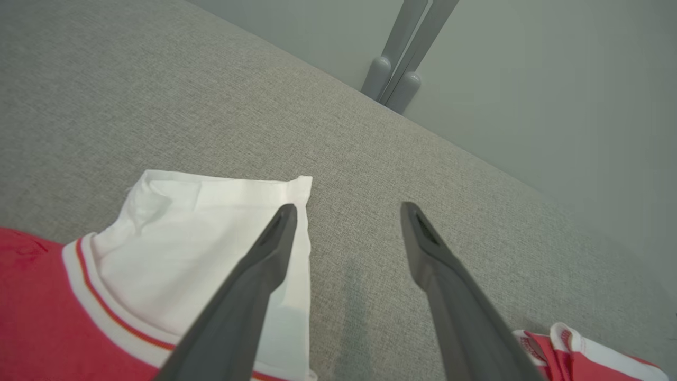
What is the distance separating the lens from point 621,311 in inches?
9.36

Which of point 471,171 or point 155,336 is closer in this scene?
point 155,336

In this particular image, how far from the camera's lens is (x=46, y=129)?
16.7cm

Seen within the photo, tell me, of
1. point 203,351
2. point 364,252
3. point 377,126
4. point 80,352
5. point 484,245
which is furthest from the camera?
point 377,126

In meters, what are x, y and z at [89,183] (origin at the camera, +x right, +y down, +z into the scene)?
(-0.159, -0.003, 0.160)

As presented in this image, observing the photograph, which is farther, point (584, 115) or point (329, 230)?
point (584, 115)

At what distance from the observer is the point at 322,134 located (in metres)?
0.23

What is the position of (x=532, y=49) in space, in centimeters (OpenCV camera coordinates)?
(29.7, -21.4, 38.7)

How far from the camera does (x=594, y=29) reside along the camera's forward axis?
13.14 inches

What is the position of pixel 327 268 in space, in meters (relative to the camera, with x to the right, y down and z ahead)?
(-0.007, 0.054, 0.177)

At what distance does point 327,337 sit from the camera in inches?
6.27

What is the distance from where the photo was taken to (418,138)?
0.881 ft

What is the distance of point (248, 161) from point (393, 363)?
170 mm

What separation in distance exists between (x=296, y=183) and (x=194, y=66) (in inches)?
5.86

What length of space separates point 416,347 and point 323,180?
134 millimetres

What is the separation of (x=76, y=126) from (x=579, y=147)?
2.284 ft

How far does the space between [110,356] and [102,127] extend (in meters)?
0.15

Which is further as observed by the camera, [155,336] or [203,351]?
[155,336]

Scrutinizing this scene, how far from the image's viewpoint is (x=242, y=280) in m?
0.07

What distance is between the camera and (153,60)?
0.22 meters

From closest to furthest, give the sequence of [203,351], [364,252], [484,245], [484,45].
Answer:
[203,351]
[364,252]
[484,245]
[484,45]

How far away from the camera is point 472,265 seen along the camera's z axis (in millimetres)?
210

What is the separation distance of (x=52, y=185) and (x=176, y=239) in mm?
97
